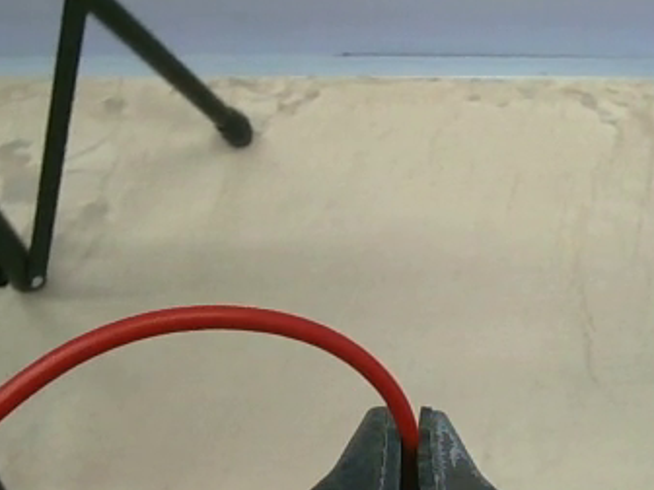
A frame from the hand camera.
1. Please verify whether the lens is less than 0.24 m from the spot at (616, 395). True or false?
false
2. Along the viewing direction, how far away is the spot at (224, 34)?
around 0.527 m
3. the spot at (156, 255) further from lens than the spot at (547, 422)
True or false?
true
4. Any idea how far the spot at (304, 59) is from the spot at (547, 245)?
around 0.206 m
